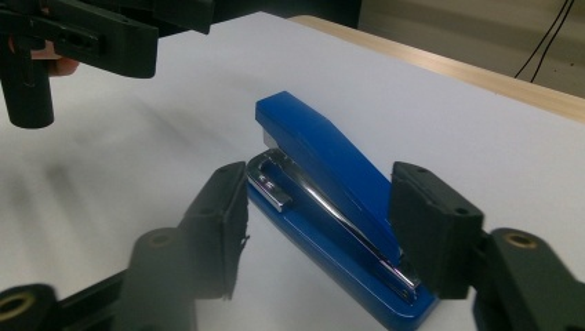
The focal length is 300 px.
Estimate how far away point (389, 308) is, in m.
0.132
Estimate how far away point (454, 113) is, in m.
0.266
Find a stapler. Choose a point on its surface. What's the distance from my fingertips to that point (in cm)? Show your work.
Where the fingertips would meet: pixel (315, 182), depth ≈ 11.2 cm
Stapler: pixel (319, 189), depth ≈ 15.6 cm
Ahead = object depth - fingertip depth = 15.6 - 11.2 = 4.4 cm
Right of the fingertips ≈ 0.5 cm
Down from the fingertips ≈ 0.6 cm
Distance = sqrt(ahead^2 + right^2 + down^2) = sqrt(4.4^2 + 0.5^2 + 0.6^2) = 4.5 cm
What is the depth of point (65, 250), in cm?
17.1
